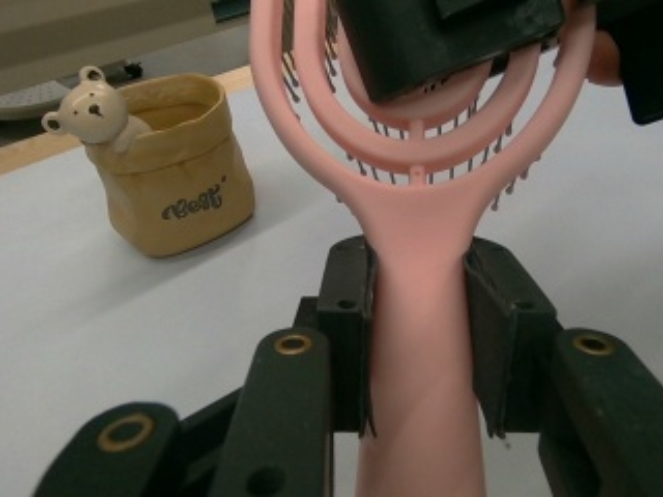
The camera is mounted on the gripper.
Of the surface at 245,104 and the surface at 139,237, the one sitting further away is the surface at 245,104.
The z-distance from the camera to the surface at 156,259 is 11 inches.
In camera coordinates, the surface at 581,222 has a depth of 10 inches.
From the surface at 156,259 to the surface at 603,222 it is 11 inches.
The surface at 187,324 lies at roughly 9 inches from the camera.
Measured in 3D, the distance from the surface at 245,104 to the surface at 139,237 is 8 inches.
The estimated distance from the surface at 187,324 to the surface at 581,222 is 9 inches.
